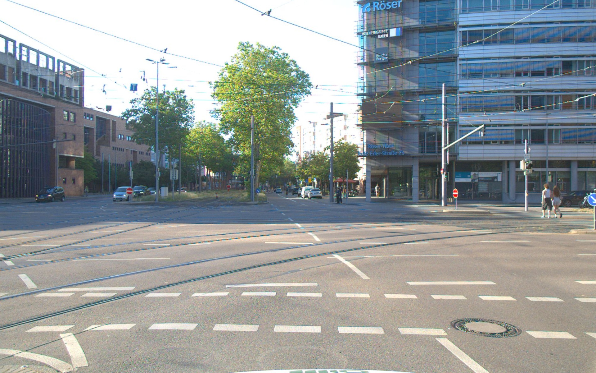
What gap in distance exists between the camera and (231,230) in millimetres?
19083

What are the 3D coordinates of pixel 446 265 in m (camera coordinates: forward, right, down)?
(10.22, 2.92, 1.59)

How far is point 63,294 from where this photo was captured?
24.6 feet

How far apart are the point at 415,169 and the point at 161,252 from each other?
4491cm

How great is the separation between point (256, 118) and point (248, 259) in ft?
159

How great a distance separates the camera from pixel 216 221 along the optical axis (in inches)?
992

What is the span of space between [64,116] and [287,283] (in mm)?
78466

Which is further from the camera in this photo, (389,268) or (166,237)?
(166,237)

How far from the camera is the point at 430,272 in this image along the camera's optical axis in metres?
9.37

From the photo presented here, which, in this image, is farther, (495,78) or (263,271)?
(495,78)

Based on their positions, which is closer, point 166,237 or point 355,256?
point 355,256

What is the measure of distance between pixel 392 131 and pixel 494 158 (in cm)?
1093

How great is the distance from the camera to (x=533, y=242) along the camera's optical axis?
1444 centimetres

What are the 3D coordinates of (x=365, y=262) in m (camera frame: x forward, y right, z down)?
(10.67, 1.33, 1.60)

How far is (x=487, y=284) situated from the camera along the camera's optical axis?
330 inches

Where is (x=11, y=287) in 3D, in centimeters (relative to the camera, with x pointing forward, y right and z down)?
(814, -473, 161)

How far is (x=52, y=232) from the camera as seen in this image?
18.2 meters

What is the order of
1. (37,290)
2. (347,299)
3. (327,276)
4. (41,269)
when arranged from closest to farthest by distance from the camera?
1. (347,299)
2. (37,290)
3. (327,276)
4. (41,269)

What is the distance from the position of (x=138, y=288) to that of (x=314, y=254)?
5.15 m

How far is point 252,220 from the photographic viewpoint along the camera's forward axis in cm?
2527

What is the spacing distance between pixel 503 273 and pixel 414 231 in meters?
9.31

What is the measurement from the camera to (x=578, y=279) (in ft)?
29.0

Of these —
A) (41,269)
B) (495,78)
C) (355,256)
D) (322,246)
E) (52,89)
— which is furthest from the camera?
(52,89)
